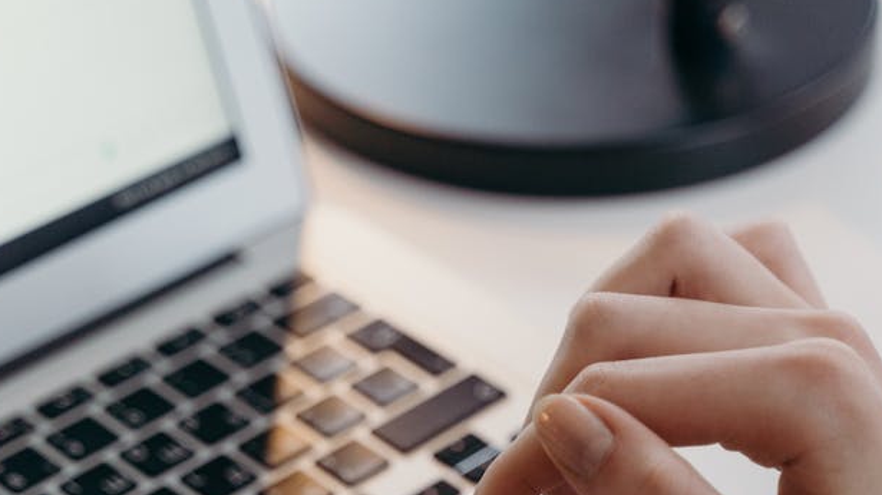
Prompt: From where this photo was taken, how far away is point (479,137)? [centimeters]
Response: ~76.0 cm

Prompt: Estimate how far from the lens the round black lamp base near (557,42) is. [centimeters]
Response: ~80.2 cm

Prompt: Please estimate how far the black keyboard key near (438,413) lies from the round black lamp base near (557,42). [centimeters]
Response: ~18.5 cm

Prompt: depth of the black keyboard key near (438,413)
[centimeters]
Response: ~66.6 cm

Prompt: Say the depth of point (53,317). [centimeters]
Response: ~69.9 cm

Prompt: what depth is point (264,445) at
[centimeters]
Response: ~66.3 cm

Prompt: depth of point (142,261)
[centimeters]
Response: ~71.6 cm

